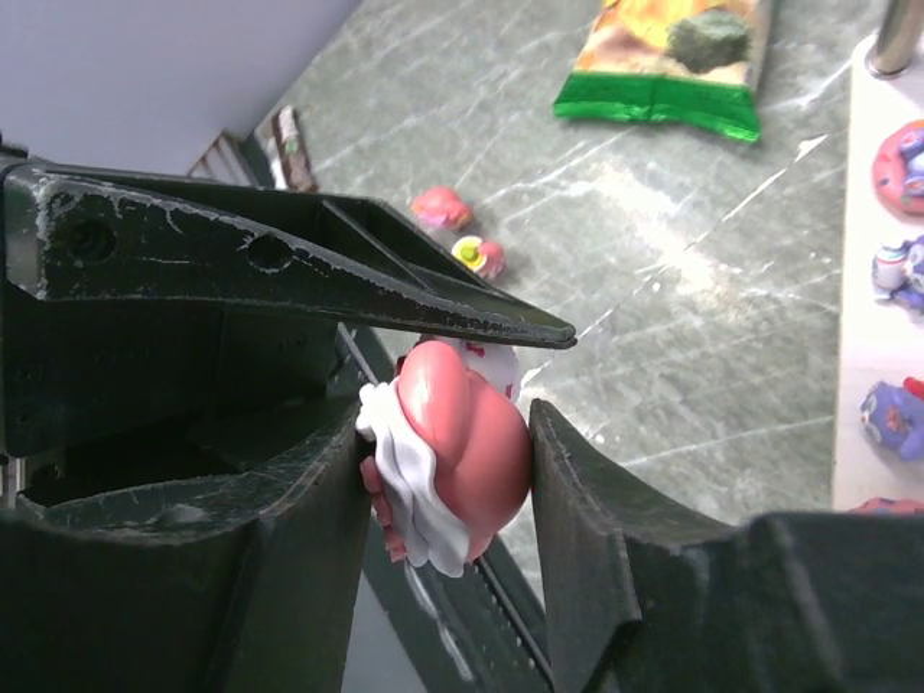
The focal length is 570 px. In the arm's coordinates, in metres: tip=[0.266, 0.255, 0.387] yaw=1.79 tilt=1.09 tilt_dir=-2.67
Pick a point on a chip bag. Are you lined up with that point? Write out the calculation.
Chip bag: at (659, 61)
Spot straight below the gripper: (664, 427)
Offset right in the picture ~ 0.022 m
Offset up in the picture ~ 0.291 m
Picture right, in the arm's axes = (cos(yaw), sin(yaw)) = (cos(1.79), sin(1.79)) = (-0.217, 0.976)
Picture up, in the arm's axes = (-sin(yaw), cos(yaw)) = (-0.976, -0.217)
Move = offset right * picture right + offset up * picture up = 0.022 * (-0.217, 0.976) + 0.291 * (-0.976, -0.217) = (-0.289, -0.042) m
New position = tip + move = (0.266, 0.255) + (-0.289, -0.042) = (-0.023, 0.213) m
Distance to move = sqrt((-0.289)**2 + (-0.042)**2) = 0.292 m
Lined up (within 0.02 m)? 0.292 >= 0.02, so no
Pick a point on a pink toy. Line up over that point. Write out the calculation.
Pink toy: at (438, 208)
Spot straight below the gripper: (664, 427)
Offset right in the picture ~ -0.188 m
Offset up in the picture ~ 0.208 m
Picture right, in the arm's axes = (cos(yaw), sin(yaw)) = (cos(1.79), sin(1.79)) = (-0.217, 0.976)
Picture up, in the arm's axes = (-sin(yaw), cos(yaw)) = (-0.976, -0.217)
Move = offset right * picture right + offset up * picture up = -0.188 * (-0.217, 0.976) + 0.208 * (-0.976, -0.217) = (-0.162, -0.229) m
New position = tip + move = (0.266, 0.255) + (-0.162, -0.229) = (0.104, 0.026) m
Distance to move = sqrt((-0.162)**2 + (-0.229)**2) = 0.281 m
Lined up before moving (within 0.02 m)? 0.281 >= 0.02, so no
